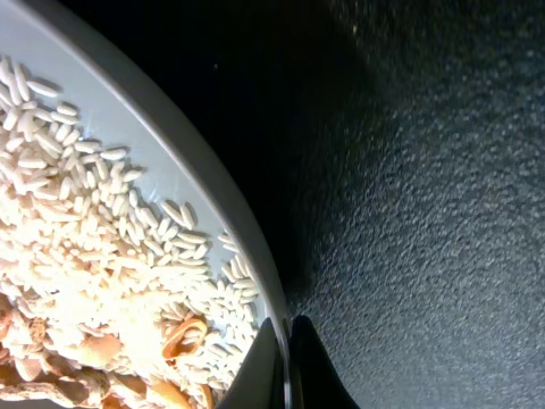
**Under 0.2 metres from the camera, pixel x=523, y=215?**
yes

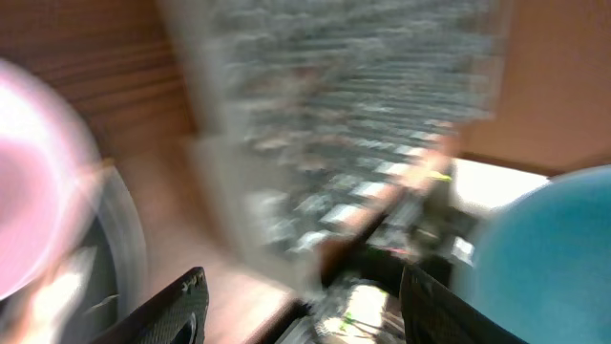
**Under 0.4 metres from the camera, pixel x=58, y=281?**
yes

